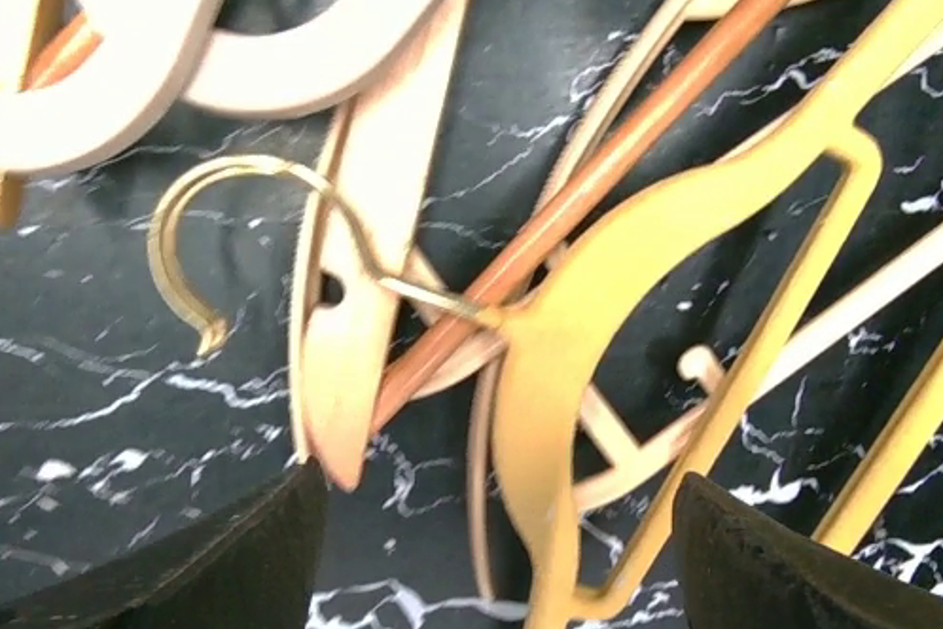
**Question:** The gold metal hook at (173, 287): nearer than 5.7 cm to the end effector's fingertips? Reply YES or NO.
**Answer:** NO

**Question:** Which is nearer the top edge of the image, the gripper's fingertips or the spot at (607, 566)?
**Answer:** the gripper's fingertips

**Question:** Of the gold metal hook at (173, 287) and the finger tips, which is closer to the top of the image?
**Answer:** the gold metal hook at (173, 287)

